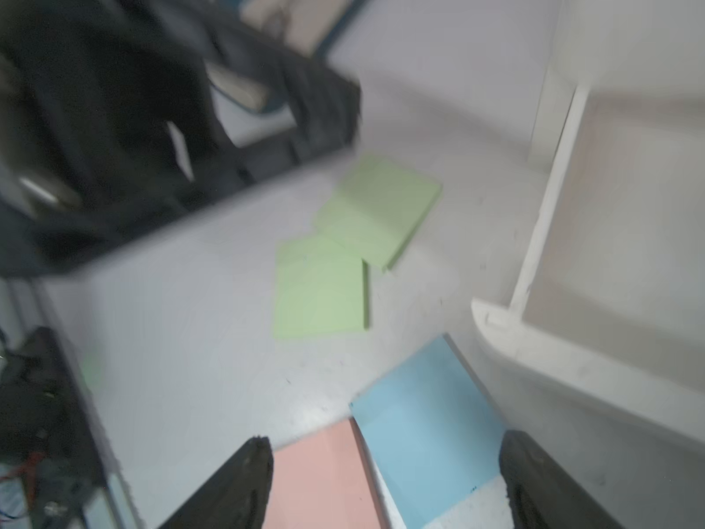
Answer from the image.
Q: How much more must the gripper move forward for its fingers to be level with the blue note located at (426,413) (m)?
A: Around 0.068 m
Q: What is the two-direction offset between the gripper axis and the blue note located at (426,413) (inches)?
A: Right: 1.5 in and down: 2.7 in
